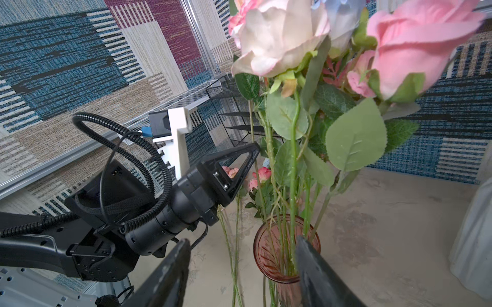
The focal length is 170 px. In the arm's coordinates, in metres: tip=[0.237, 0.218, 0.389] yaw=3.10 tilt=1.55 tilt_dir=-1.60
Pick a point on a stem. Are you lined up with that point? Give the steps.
Stem: at (296, 93)
Going straight down, the gripper lands: below the picture
Offset right in the picture ≈ 0.065 m
Offset up in the picture ≈ 0.104 m
Picture right, in the arm's axes = (cos(yaw), sin(yaw)) = (cos(3.10), sin(3.10)) = (-0.999, 0.042)
Picture up, in the arm's axes = (-sin(yaw), cos(yaw)) = (-0.042, -0.999)
Move = offset right × picture right + offset up × picture up = 0.065 × (-0.999, 0.042) + 0.104 × (-0.042, -0.999) = (-0.069, -0.101) m
Goal = tip + move = (0.237, 0.218) + (-0.069, -0.101) = (0.168, 0.117) m
Distance to move = √((-0.069)² + (-0.101)²) = 0.122 m
Lined up (within 0.02 m)? 0.122 ≥ 0.02, so no
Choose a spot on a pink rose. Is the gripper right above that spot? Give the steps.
Pink rose: at (357, 75)
Going straight down, the gripper lands: below the picture
Offset right in the picture ≈ 0.115 m
Offset up in the picture ≈ 0.098 m
Picture right, in the arm's axes = (cos(yaw), sin(yaw)) = (cos(3.10), sin(3.10)) = (-0.999, 0.042)
Picture up, in the arm's axes = (-sin(yaw), cos(yaw)) = (-0.042, -0.999)
Move = offset right × picture right + offset up × picture up = 0.115 × (-0.999, 0.042) + 0.098 × (-0.042, -0.999) = (-0.119, -0.093) m
Goal = tip + move = (0.237, 0.218) + (-0.119, -0.093) = (0.118, 0.125) m
Distance to move = √((-0.119)² + (-0.093)²) = 0.151 m
Lined up (within 0.02 m)? 0.151 ≥ 0.02, so no
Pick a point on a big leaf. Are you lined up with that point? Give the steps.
Big leaf: at (356, 134)
Going straight down, the gripper lands: below the picture
Offset right in the picture ≈ 0.098 m
Offset up in the picture ≈ 0.072 m
Picture right, in the arm's axes = (cos(yaw), sin(yaw)) = (cos(3.10), sin(3.10)) = (-0.999, 0.042)
Picture up, in the arm's axes = (-sin(yaw), cos(yaw)) = (-0.042, -0.999)
Move = offset right × picture right + offset up × picture up = 0.098 × (-0.999, 0.042) + 0.072 × (-0.042, -0.999) = (-0.101, -0.068) m
Goal = tip + move = (0.237, 0.218) + (-0.101, -0.068) = (0.136, 0.150) m
Distance to move = √((-0.101)² + (-0.068)²) = 0.122 m
Lined up (within 0.02 m)? 0.122 ≥ 0.02, so no
